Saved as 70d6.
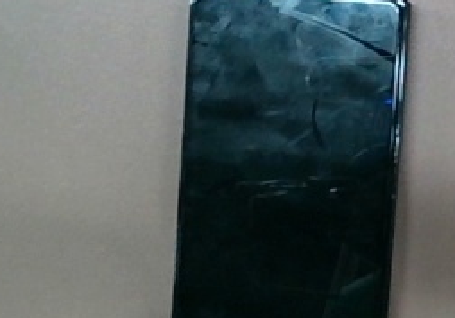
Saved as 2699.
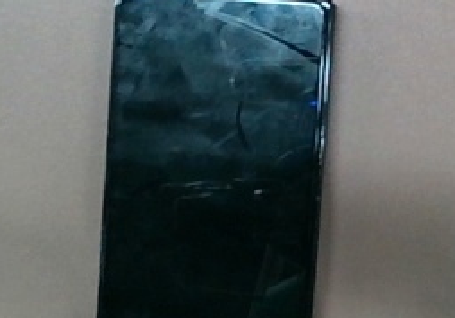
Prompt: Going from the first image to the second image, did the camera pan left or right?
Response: Right.

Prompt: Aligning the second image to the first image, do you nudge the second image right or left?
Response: Right.

